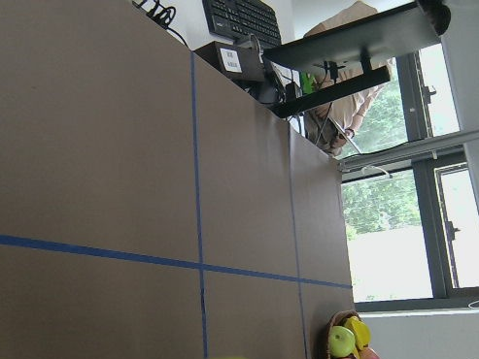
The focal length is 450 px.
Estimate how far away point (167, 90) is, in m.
0.70
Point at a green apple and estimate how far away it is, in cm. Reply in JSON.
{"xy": [340, 337], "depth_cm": 102.6}
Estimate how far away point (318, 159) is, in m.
1.19
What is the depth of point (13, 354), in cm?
44.1
